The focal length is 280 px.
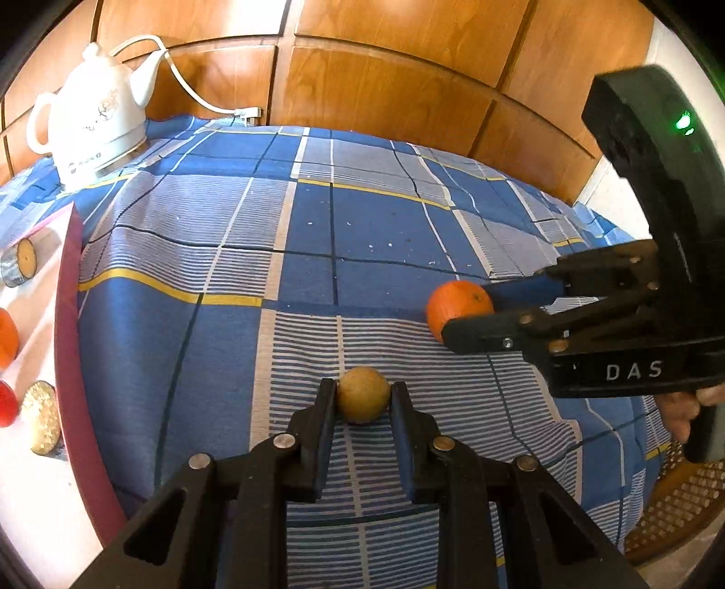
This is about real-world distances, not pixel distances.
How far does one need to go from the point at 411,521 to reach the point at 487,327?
0.09 metres

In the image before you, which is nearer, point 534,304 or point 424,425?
point 424,425

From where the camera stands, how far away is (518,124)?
0.40 metres

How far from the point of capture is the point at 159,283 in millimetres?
127

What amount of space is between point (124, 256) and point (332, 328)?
140mm

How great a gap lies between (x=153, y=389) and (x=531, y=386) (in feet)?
0.69

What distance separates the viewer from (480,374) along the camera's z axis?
152 millimetres

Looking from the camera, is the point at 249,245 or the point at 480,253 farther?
the point at 480,253

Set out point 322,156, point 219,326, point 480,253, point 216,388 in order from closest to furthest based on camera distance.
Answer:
1. point 216,388
2. point 219,326
3. point 480,253
4. point 322,156

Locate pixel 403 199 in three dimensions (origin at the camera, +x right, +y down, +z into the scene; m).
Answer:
(0.044, -0.121, 0.267)

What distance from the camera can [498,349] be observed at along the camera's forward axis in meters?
0.11

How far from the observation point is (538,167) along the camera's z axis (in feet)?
1.58

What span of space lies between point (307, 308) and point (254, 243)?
0.07 meters

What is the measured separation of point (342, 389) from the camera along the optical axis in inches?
4.41

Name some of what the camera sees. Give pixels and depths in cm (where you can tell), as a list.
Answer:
- white kettle (95,123)
- wicker seat (680,499)
- pink-rimmed tray (68,295)
- small yellow-brown round fruit (364,401): 10.9 cm

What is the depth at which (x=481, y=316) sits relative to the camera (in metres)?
0.12

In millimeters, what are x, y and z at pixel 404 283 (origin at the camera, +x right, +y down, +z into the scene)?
(30, -22, 187)

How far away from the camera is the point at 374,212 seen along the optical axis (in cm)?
23.8
